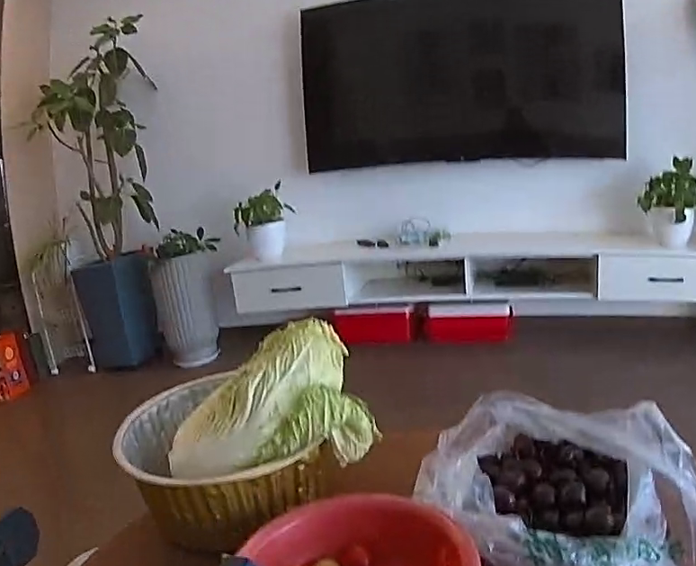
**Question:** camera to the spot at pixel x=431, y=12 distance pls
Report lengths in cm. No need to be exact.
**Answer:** 214 centimeters

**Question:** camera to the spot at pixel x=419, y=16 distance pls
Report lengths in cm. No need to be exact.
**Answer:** 215 centimeters

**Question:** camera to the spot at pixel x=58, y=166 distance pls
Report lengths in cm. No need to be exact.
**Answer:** 285 centimeters

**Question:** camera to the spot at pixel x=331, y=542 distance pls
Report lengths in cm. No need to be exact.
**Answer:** 44 centimeters

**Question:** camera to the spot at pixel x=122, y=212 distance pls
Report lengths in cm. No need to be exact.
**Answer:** 267 centimeters

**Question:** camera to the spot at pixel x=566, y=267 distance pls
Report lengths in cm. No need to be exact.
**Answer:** 218 centimeters

